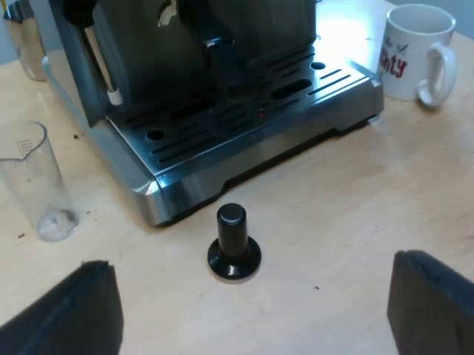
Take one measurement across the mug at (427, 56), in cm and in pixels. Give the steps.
True size ≈ 9.3 cm
Edge pixels: (381, 48), (455, 61)
Size in pixels = √((455 − 381)² + (61 − 48)²) = 75 px
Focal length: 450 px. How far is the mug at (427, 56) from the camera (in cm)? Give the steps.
Distance = focal length × true size / size in pixels = 450 × 9.3 / 75 = 55.8 cm
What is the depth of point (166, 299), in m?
0.390
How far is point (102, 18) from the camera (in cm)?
41.1
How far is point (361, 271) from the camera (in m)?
0.406
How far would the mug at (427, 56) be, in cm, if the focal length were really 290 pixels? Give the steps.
Distance = focal length × true size / size in pixels = 290 × 9.3 / 75 = 36.0 cm
